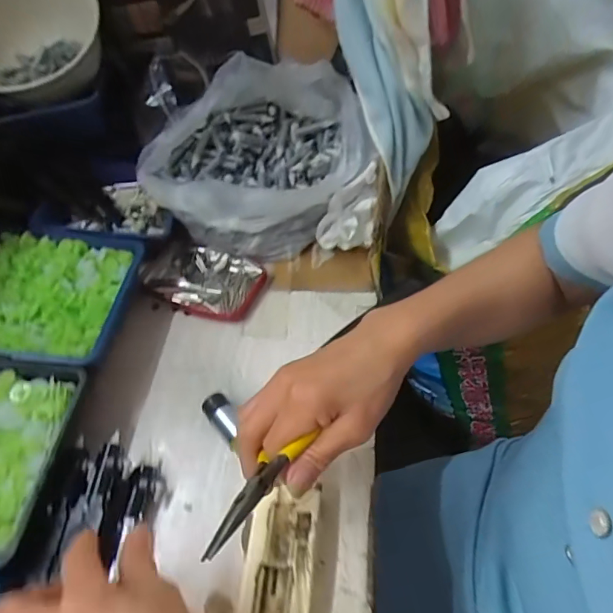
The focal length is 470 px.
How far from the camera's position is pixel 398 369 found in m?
0.280

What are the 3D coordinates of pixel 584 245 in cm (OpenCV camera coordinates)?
(18.0, -4.0, 30.1)

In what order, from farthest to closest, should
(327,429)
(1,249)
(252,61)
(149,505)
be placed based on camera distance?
(252,61) > (1,249) > (149,505) > (327,429)

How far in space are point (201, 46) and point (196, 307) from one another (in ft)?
1.195

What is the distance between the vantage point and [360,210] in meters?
0.484

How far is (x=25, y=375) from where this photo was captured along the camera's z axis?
36.7 centimetres

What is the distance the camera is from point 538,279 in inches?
13.40

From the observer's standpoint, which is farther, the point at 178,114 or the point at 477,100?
the point at 477,100

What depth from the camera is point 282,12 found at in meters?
0.520

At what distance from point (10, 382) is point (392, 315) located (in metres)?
0.296

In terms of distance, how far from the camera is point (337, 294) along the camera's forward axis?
472mm

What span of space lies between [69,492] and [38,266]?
0.218 metres

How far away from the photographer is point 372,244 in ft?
1.550

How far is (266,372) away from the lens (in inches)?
16.89

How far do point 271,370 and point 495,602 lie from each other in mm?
249

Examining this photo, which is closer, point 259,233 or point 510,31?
point 259,233

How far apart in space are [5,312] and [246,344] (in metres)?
0.212

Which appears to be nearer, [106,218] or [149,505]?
[149,505]

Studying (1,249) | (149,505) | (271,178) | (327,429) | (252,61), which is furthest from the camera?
(271,178)

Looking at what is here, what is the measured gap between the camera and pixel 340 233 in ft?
1.564

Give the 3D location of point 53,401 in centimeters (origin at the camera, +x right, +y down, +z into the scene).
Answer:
(-19.4, 7.3, 35.8)

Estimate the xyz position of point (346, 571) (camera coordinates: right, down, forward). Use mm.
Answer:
(27, 179, 316)

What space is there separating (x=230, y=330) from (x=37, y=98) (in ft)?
1.030
